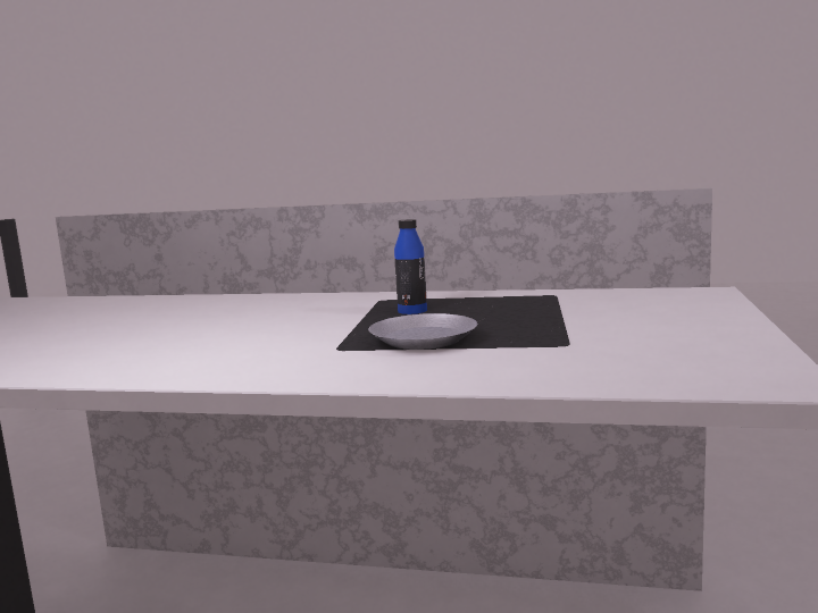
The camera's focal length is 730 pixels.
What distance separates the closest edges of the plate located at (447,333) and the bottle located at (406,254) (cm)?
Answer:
9.7 cm.
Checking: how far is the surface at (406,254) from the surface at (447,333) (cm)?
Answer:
19.6 cm.
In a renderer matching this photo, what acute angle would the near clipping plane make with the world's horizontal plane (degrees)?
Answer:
78°.
